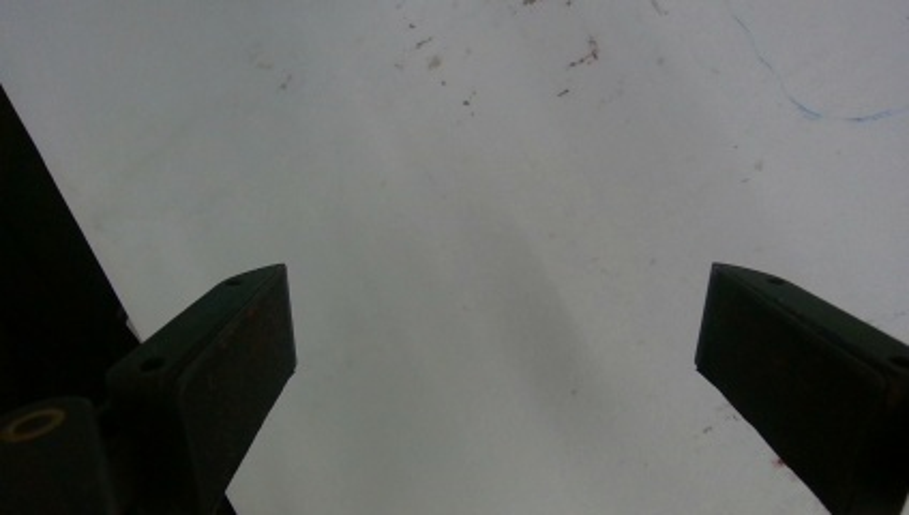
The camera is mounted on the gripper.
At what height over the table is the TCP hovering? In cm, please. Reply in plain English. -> I'd estimate 8.8 centimetres.
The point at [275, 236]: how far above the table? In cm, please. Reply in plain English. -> Its height is 0.0 centimetres.
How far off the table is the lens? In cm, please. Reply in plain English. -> It's 20.0 centimetres up.
